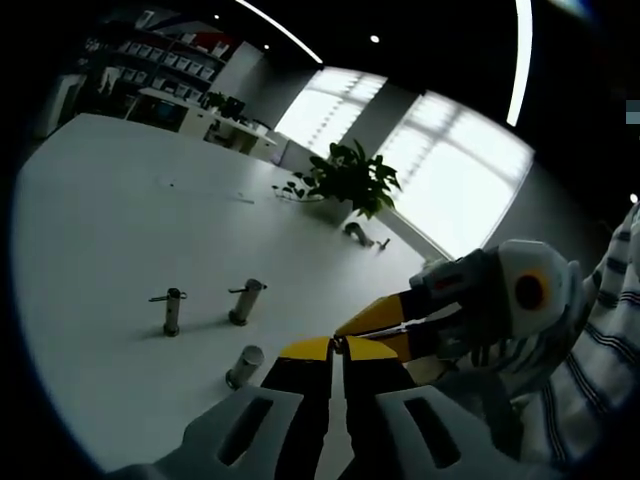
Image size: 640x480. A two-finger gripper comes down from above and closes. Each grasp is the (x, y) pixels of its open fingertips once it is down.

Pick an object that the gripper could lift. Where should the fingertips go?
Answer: [[237, 284], [250, 319]]

